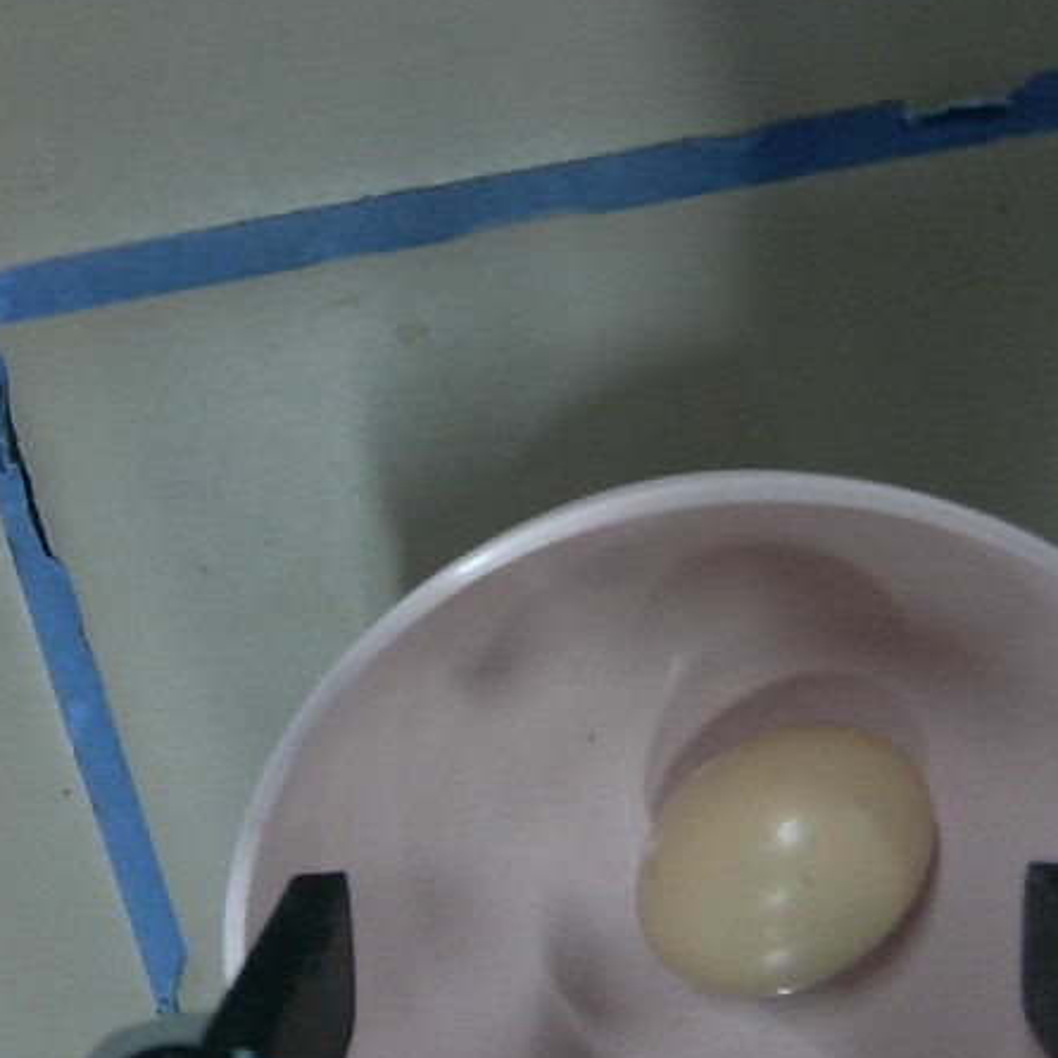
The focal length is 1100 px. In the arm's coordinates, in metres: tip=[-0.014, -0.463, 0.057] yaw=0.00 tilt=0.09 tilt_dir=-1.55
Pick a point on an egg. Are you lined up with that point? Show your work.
Egg: at (790, 854)
Spot straight below the gripper: (657, 728)
Gap right in the picture ≈ 0.021 m
Gap up in the picture ≈ -0.010 m
Picture right, in the arm's axes = (cos(yaw), sin(yaw)) = (cos(0.00), sin(0.00)) = (1.000, 0.000)
Picture up, in the arm's axes = (-sin(yaw), cos(yaw)) = (0.000, 1.000)
Move = gap right × picture right + gap up × picture up = 0.021 × (1.000, 0.000) + (-0.010) × (0.000, 1.000) = (0.021, -0.010) m
Target = tip + move = (-0.014, -0.463) + (0.021, -0.010) = (0.007, -0.473) m
Length of the move = √(0.021² + (-0.010)²) = 0.023 m
Lined up (within 0.02 m)? 0.023 ≥ 0.02, so no
